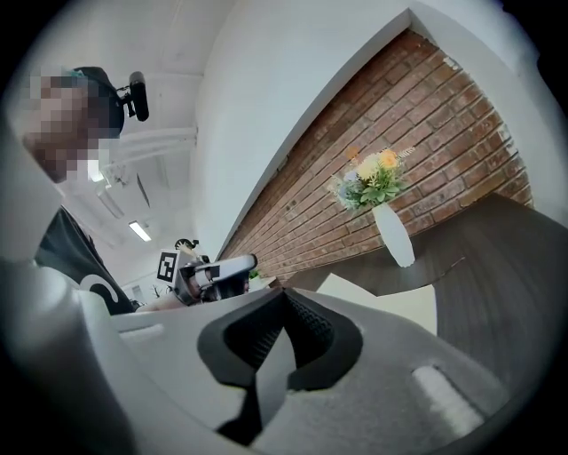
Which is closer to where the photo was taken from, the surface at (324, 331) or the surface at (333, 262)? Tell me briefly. The surface at (324, 331), it seems.
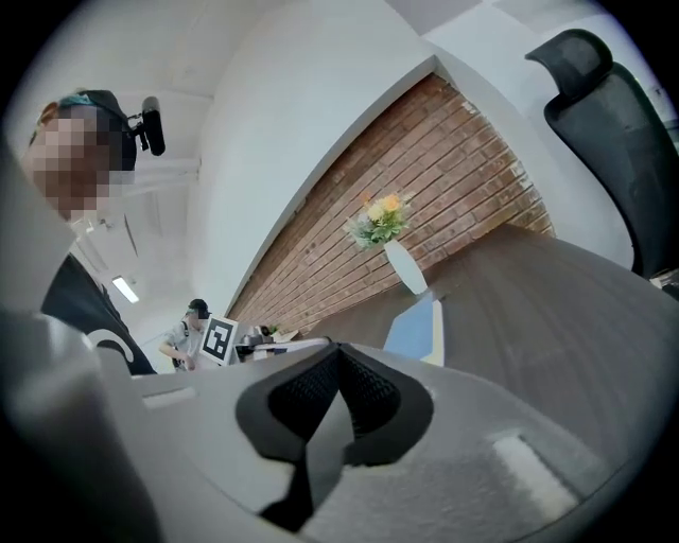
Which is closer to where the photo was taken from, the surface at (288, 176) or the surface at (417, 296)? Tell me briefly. The surface at (417, 296), it seems.
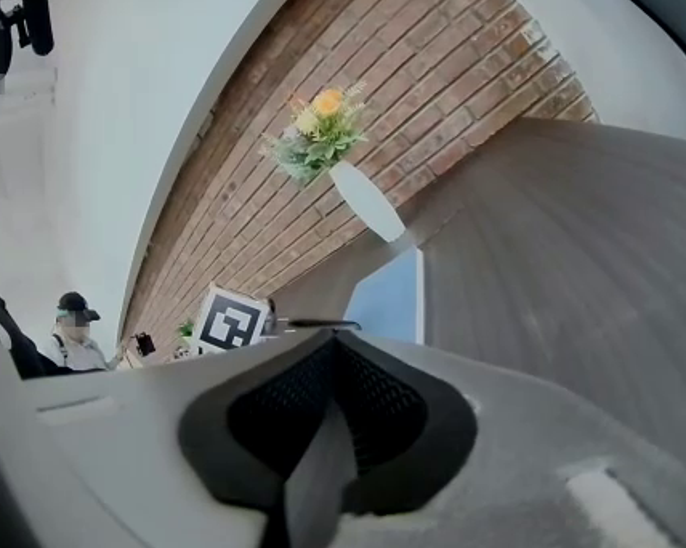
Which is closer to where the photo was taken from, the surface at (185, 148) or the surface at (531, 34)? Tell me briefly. The surface at (531, 34), it seems.
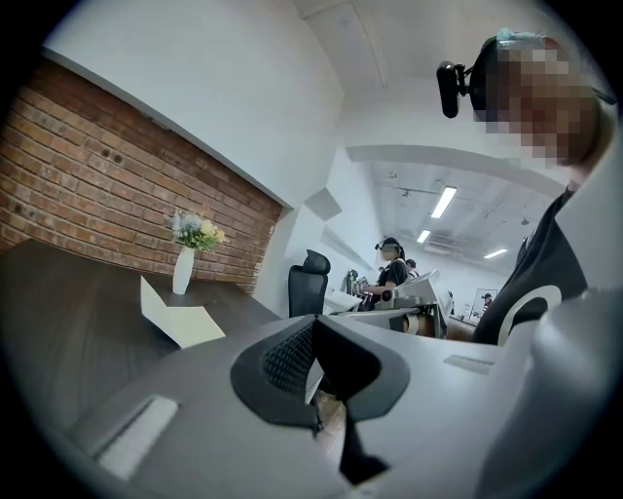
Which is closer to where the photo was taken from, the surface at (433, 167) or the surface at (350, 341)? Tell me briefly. The surface at (350, 341), it seems.
